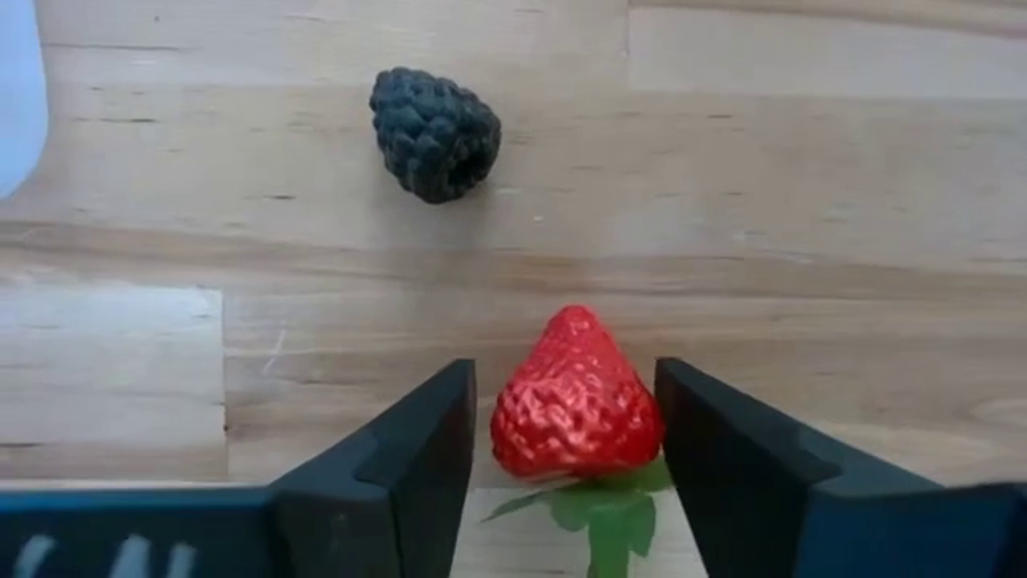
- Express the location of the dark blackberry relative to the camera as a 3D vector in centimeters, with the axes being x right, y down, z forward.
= (-1.6, -2.8, 9.2)
